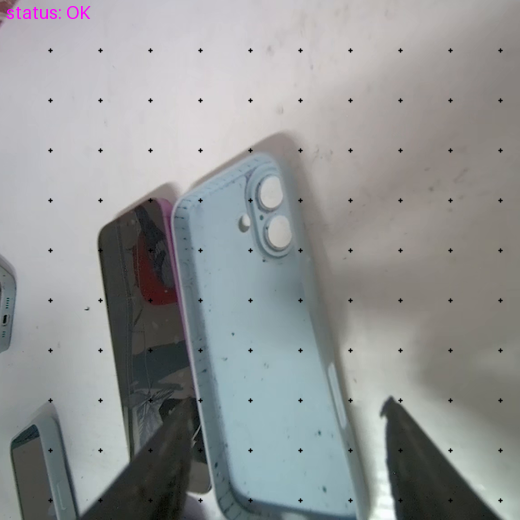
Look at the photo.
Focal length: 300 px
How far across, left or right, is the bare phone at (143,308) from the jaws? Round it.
9 centimeters to the left
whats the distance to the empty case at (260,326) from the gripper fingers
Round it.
5 centimeters
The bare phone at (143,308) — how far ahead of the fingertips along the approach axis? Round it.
8 centimeters
